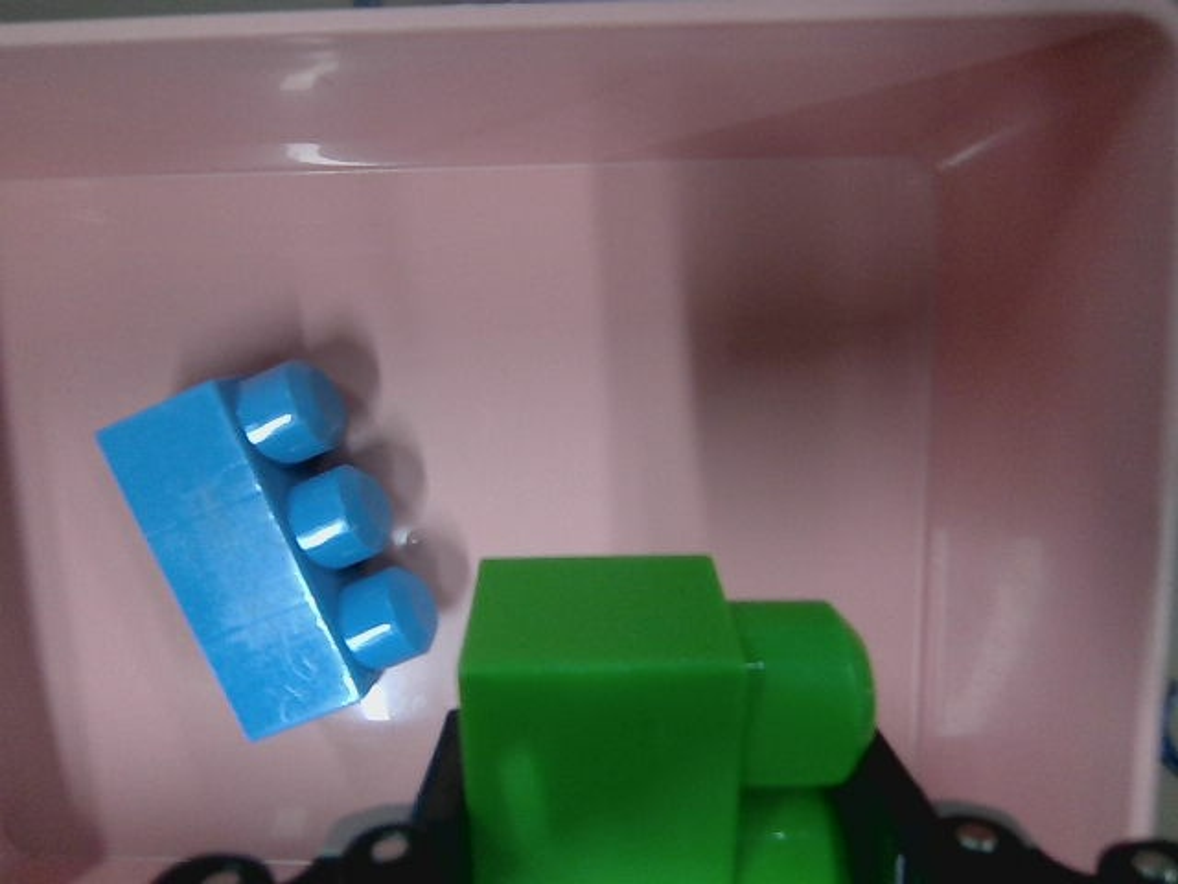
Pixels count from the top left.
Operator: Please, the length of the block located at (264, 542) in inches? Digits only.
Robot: 3.8
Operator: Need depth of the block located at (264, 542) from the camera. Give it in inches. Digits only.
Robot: 9.2
